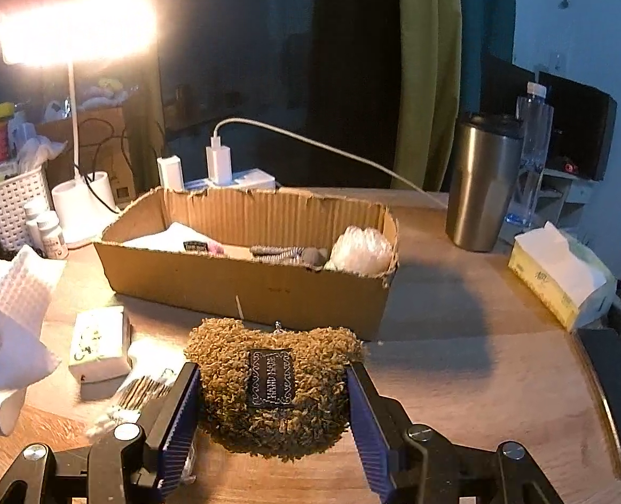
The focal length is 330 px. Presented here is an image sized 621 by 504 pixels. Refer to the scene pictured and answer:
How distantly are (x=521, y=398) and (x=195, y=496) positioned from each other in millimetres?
240

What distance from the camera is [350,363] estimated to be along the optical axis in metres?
0.114

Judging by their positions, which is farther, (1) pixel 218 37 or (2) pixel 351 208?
(1) pixel 218 37

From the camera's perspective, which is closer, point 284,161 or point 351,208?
point 351,208

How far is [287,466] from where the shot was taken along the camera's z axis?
0.531 ft

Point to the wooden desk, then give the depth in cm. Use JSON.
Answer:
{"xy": [464, 361], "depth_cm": 23.5}

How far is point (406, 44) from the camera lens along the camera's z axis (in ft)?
2.496

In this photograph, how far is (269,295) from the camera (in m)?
0.242

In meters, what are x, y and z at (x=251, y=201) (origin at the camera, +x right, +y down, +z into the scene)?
(-0.062, -0.054, 0.343)

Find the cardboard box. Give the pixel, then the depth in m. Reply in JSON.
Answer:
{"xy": [256, 276], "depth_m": 0.231}

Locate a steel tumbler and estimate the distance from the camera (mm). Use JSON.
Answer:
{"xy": [483, 180], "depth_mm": 336}

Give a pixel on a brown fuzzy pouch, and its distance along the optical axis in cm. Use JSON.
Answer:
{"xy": [272, 388], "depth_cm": 10.3}

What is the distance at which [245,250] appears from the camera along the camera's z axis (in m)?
0.360

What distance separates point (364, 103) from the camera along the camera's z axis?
916 mm

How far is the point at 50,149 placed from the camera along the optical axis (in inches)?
13.97

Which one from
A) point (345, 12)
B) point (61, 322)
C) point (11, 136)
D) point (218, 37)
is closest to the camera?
point (61, 322)

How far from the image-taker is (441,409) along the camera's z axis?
198mm

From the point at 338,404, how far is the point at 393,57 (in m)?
1.042

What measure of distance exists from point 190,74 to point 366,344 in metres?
0.776

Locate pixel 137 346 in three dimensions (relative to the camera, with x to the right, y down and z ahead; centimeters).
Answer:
(-14.0, 7.6, 23.4)
